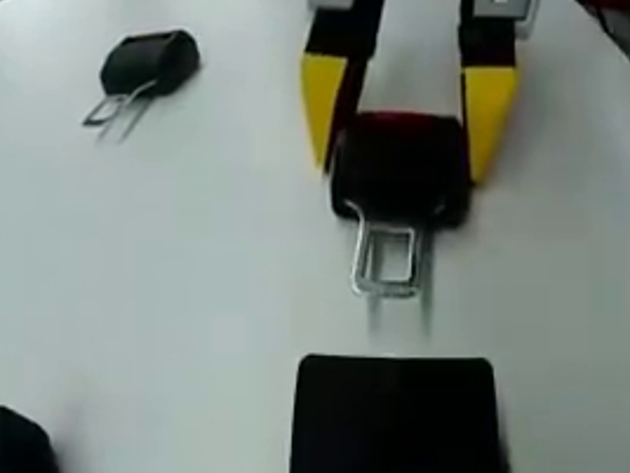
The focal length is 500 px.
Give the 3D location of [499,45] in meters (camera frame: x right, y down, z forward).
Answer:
(0.069, -0.077, 0.176)

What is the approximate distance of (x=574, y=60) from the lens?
27.7 cm

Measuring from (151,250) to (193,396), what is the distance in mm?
68

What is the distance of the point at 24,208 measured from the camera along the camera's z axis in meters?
0.224

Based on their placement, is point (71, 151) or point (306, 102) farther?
point (71, 151)

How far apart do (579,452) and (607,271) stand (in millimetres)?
74

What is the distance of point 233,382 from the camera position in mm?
149

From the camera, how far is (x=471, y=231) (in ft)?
0.593

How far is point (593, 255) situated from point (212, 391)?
146 millimetres

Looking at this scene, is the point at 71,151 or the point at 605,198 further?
the point at 71,151

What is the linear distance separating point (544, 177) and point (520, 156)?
16 mm

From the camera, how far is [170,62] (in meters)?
0.264

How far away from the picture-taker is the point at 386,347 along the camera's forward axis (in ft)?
0.498

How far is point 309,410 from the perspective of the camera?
0.112 meters

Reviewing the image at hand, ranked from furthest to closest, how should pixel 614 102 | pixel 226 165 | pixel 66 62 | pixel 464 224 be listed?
1. pixel 66 62
2. pixel 614 102
3. pixel 226 165
4. pixel 464 224

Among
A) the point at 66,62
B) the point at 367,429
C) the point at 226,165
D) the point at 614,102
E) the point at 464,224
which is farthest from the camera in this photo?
the point at 66,62

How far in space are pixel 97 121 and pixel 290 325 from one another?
17.3 centimetres

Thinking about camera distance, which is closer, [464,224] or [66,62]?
[464,224]

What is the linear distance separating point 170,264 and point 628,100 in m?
0.261

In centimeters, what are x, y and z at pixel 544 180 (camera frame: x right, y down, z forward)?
(9.8, -2.7, 19.8)

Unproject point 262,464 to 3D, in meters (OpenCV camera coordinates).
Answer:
(-0.017, 0.064, 0.130)

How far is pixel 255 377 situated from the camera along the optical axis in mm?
149

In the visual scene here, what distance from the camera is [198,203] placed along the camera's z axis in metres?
0.206
